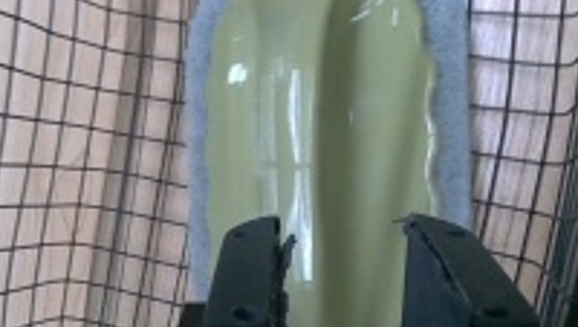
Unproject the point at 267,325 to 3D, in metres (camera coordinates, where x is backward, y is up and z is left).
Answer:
(-0.074, -0.020, 0.003)

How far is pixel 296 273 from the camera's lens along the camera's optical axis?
0.492 ft

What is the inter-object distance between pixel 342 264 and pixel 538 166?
0.211ft

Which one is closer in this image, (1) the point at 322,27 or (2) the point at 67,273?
(1) the point at 322,27

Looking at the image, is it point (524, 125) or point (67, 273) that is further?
point (67, 273)

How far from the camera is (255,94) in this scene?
0.155m

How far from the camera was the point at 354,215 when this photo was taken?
0.155 m

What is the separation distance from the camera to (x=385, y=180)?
0.156 m

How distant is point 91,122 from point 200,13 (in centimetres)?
6.3

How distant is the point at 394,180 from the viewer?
0.156 m

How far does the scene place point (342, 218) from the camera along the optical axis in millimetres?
153

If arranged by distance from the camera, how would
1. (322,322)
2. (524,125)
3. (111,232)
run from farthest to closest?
(111,232)
(524,125)
(322,322)

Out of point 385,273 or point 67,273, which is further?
point 67,273

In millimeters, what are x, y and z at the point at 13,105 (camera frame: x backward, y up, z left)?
(-229, 21, 100)

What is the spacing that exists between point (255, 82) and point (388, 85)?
33 mm

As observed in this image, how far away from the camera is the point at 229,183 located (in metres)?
0.162

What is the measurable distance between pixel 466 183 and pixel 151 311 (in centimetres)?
11.3

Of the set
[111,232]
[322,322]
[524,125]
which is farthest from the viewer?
[111,232]

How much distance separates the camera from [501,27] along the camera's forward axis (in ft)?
0.584

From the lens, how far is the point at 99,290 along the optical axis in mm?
217

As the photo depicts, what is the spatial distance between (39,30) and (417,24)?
13.7 cm

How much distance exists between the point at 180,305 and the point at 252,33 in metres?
0.097

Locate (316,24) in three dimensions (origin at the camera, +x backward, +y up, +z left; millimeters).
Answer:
(-149, 31, -6)
